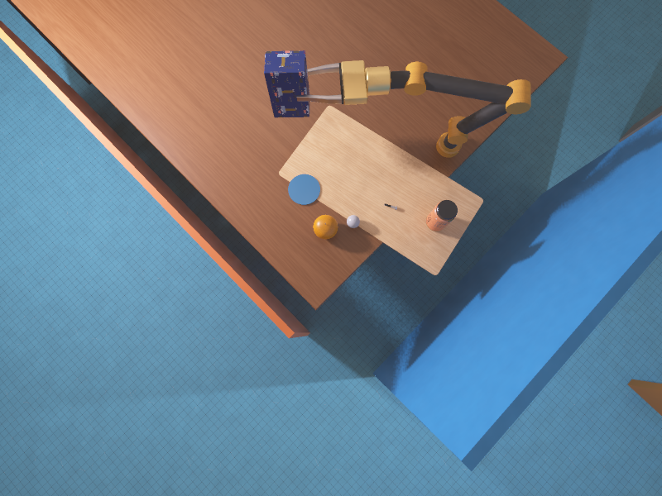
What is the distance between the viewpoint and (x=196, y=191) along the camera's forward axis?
6.776 feet

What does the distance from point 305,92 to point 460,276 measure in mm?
1259

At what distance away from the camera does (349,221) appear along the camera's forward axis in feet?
4.094

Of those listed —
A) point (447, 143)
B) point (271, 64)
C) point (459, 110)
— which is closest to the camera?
point (271, 64)

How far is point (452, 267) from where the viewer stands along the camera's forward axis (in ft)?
6.527

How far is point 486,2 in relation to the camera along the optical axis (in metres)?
1.440

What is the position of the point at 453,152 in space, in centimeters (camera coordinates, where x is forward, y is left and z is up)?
(129.5, -37.7, 29.6)

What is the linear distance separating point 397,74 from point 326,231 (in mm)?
460

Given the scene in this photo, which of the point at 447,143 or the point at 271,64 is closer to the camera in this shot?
the point at 271,64

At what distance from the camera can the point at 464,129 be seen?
117.9cm

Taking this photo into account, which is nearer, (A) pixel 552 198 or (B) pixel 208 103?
(B) pixel 208 103

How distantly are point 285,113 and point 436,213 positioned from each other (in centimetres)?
49.7

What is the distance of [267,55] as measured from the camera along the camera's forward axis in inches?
40.12

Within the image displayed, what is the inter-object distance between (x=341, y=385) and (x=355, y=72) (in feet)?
4.395

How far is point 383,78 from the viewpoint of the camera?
1.054 meters

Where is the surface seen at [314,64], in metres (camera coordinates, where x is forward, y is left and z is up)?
(1.394, 0.056, 0.613)

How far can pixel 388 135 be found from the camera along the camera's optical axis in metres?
1.343

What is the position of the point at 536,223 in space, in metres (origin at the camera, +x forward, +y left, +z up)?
(1.565, -0.769, 0.091)

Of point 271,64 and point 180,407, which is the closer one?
point 271,64

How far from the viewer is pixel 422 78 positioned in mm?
1060

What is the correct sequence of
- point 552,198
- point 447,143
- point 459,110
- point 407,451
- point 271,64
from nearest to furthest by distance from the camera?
point 271,64, point 447,143, point 459,110, point 552,198, point 407,451

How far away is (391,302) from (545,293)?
110.4cm

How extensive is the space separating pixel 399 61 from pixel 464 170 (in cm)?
85.1
